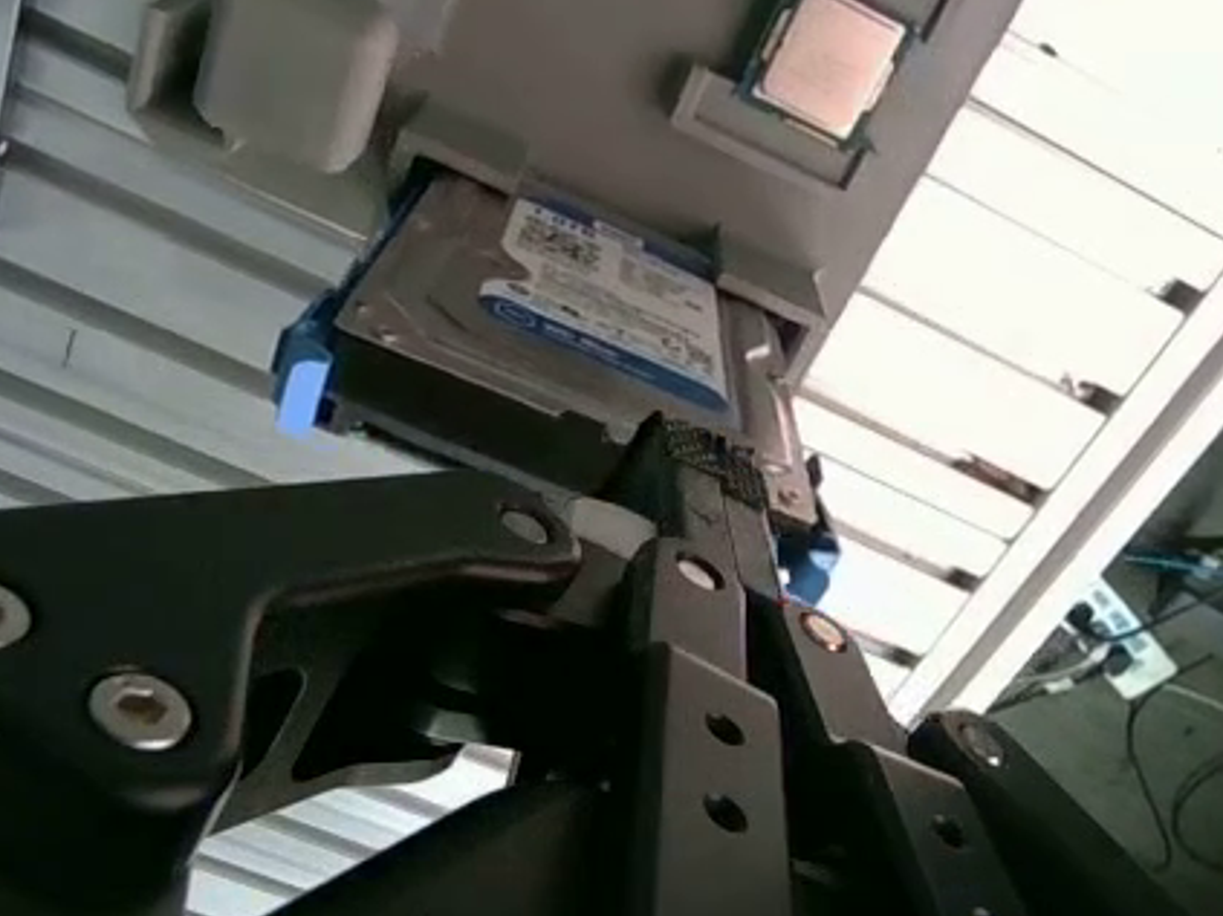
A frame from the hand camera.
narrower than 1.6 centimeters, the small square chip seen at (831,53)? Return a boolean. False
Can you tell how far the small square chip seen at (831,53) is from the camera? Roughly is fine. 12 inches
